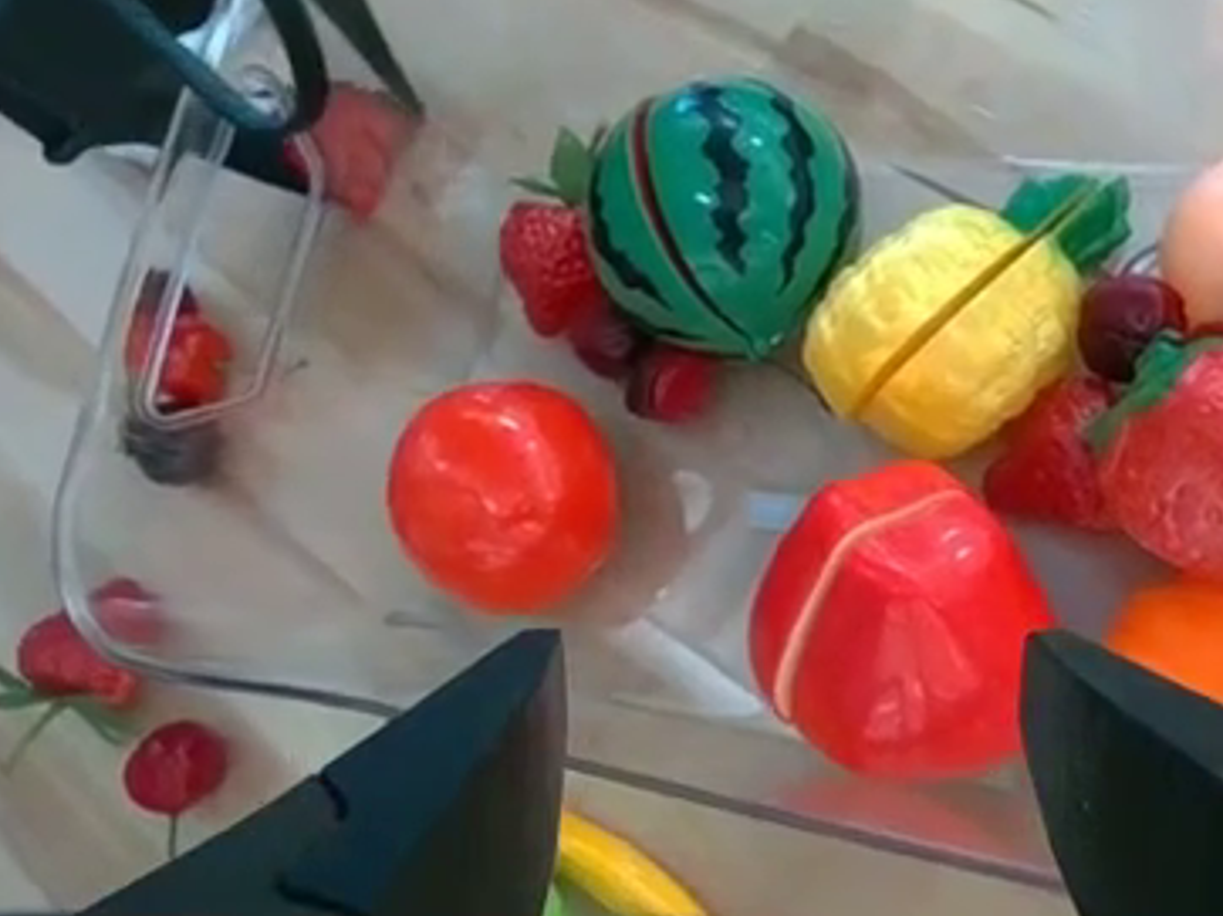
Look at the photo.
breadth of the tomato @ 501,495: 52 millimetres
the tomato @ 501,495 ↔ the striped melon @ 721,218 distance: 77 millimetres
the tomato @ 501,495 z distance from camera: 245 millimetres
